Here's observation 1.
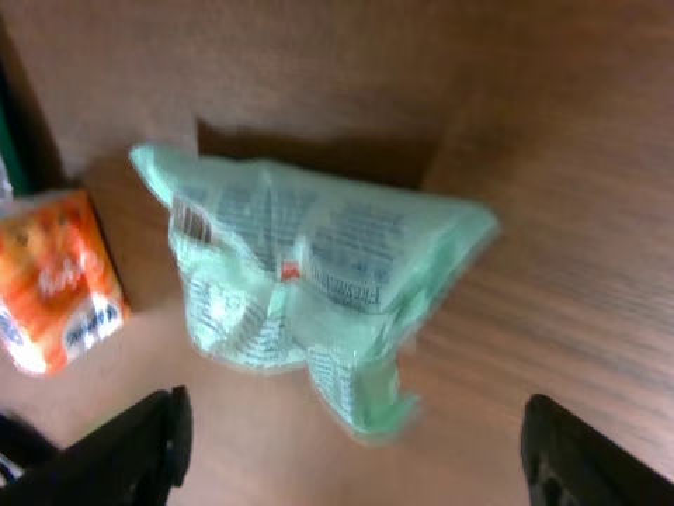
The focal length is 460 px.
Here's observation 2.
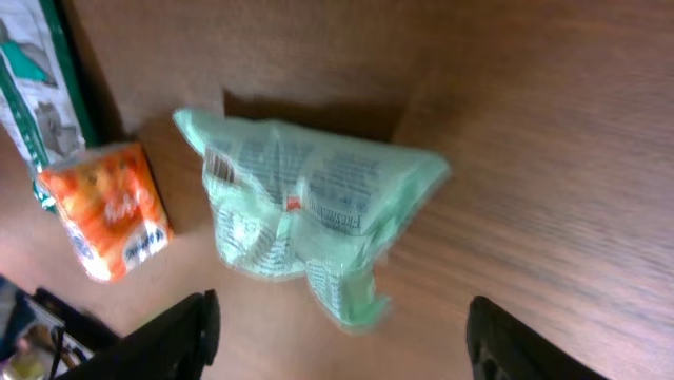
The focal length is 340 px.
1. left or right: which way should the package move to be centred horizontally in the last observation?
right
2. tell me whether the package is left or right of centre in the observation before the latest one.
left
